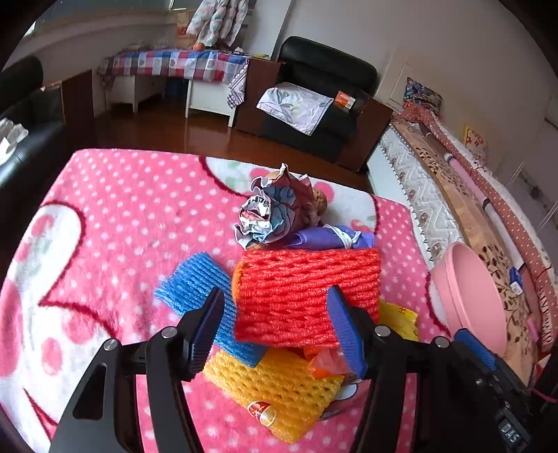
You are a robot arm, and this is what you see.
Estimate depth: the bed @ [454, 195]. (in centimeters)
55
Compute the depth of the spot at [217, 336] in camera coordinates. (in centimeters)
12
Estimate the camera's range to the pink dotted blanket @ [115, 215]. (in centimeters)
17
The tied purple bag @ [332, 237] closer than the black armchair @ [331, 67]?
yes
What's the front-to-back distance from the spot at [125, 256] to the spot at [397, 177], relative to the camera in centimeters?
78
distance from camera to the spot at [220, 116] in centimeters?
142
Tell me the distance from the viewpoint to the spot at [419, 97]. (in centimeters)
118
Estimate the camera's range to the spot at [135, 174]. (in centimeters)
20
